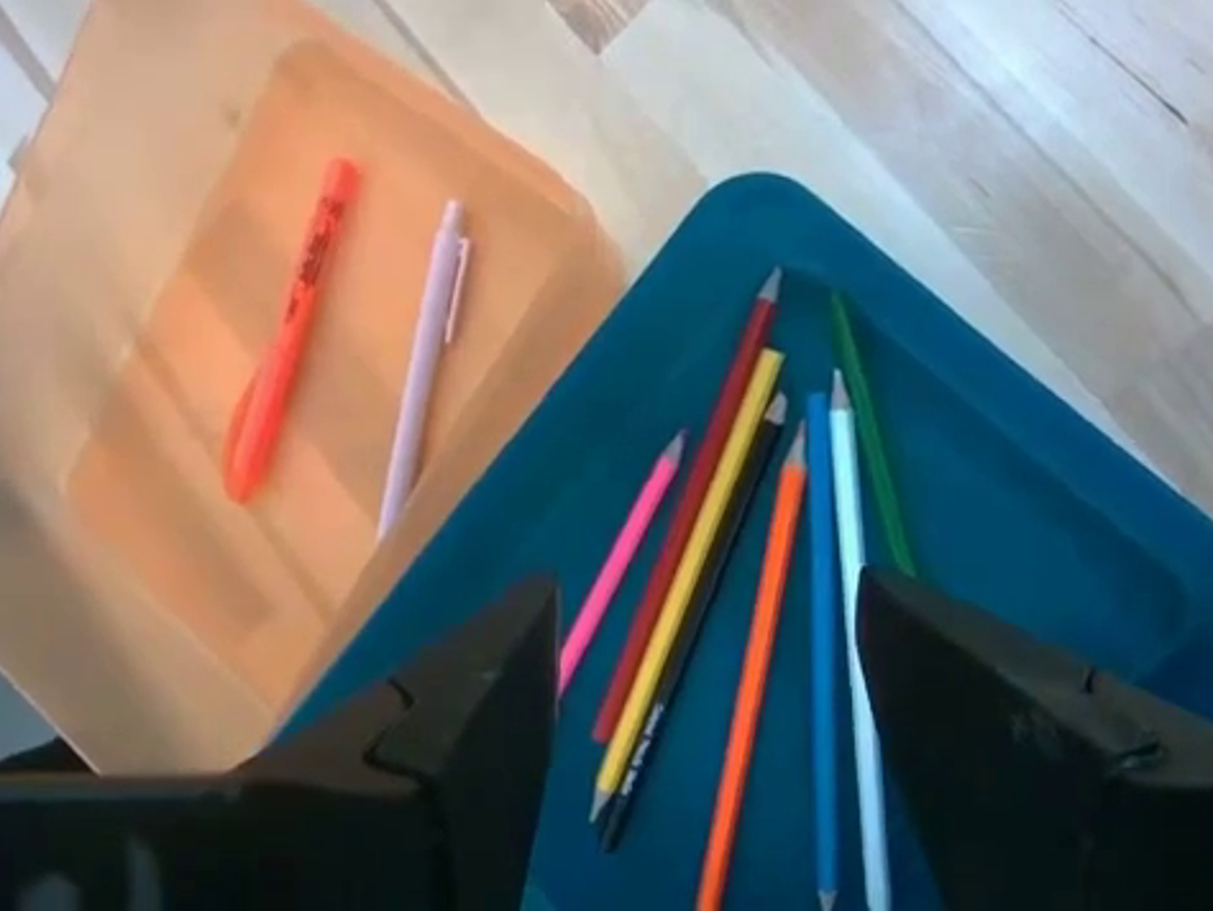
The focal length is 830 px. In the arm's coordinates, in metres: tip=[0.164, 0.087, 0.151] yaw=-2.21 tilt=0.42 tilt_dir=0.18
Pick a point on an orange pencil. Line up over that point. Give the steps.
Orange pencil: at (789, 497)
Spot straight below the gripper: (819, 477)
Error right in the image ≈ -0.010 m
Error up in the image ≈ -0.007 m
Image right, in the arm's axes = (cos(yaw), sin(yaw)) = (cos(-2.21), sin(-2.21)) = (-0.597, -0.803)
Image up, in the arm's axes = (-sin(yaw), cos(yaw)) = (0.803, -0.597)
Move = error right × image right + error up × image up = -0.010 × (-0.597, -0.803) + (-0.007) × (0.803, -0.597) = (0.000, 0.012) m
Target = tip + move = (0.164, 0.087) + (0.000, 0.012) = (0.164, 0.099) m
Length of the move = √(0.000² + 0.012²) = 0.012 m
Lined up before the move (within 0.02 m)? 0.012 < 0.02, so yes
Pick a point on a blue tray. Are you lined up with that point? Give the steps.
Blue tray: at (1055, 536)
Spot straight below the gripper: (819, 477)
Error right in the image ≈ 0.069 m
Error up in the image ≈ -0.016 m
Image right, in the arm's axes = (cos(yaw), sin(yaw)) = (cos(-2.21), sin(-2.21)) = (-0.597, -0.803)
Image up, in the arm's axes = (-sin(yaw), cos(yaw)) = (0.803, -0.597)
Move = error right × image right + error up × image up = 0.069 × (-0.597, -0.803) + (-0.016) × (0.803, -0.597) = (-0.054, -0.046) m
Target = tip + move = (0.164, 0.087) + (-0.054, -0.046) = (0.110, 0.041) m
Length of the move = √((-0.054)² + (-0.046)²) = 0.071 m
Lined up (within 0.02 m)? 0.071 ≥ 0.02, so no
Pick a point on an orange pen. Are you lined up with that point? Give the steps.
Orange pen: at (259, 410)
Spot straight below the gripper: (819, 477)
Error right in the image ≈ -0.218 m
Error up in the image ≈ 0.019 m
Image right, in the arm's axes = (cos(yaw), sin(yaw)) = (cos(-2.21), sin(-2.21)) = (-0.597, -0.803)
Image up, in the arm's axes = (-sin(yaw), cos(yaw)) = (0.803, -0.597)
Move = error right × image right + error up × image up = -0.218 × (-0.597, -0.803) + 0.019 × (0.803, -0.597) = (0.145, 0.164) m
Target = tip + move = (0.164, 0.087) + (0.145, 0.164) = (0.309, 0.251) m
Length of the move = √(0.145² + 0.164²) = 0.219 m
Lined up (within 0.02 m)? 0.219 ≥ 0.02, so no
